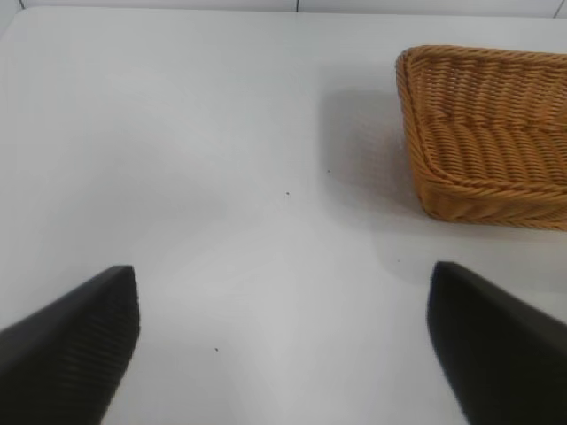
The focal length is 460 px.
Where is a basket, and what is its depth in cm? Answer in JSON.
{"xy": [461, 189], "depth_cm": 36.6}
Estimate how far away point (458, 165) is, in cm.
46.7
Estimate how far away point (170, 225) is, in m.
0.427
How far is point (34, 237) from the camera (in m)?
0.411
